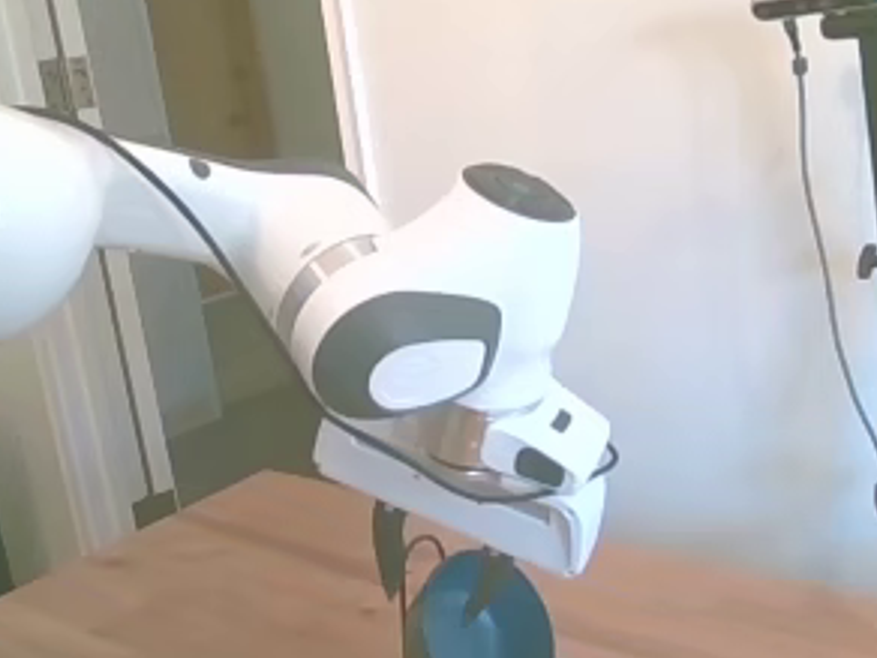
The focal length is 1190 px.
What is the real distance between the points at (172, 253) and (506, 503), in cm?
26.3
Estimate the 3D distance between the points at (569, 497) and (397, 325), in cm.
18.3
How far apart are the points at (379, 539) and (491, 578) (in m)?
0.084
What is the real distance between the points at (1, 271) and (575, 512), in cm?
38.5
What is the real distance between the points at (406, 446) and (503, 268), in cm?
17.7
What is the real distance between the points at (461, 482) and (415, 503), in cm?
4.0
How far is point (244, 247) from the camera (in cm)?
68.4
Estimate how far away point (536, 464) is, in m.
0.716
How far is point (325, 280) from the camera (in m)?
0.629
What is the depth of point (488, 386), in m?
0.696
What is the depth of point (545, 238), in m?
0.650
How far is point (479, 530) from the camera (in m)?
0.781
